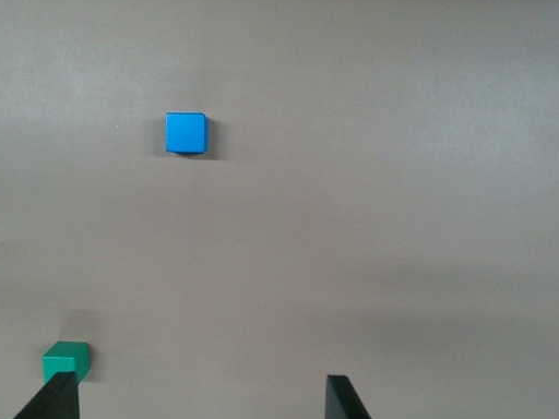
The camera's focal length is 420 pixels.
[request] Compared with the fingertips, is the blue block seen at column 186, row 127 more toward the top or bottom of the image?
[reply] Top
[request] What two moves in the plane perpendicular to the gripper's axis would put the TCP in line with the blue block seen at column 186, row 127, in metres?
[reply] Left: 0.05 m, then up: 0.15 m
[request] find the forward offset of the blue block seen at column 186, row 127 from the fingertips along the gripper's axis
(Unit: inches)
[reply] 15 in
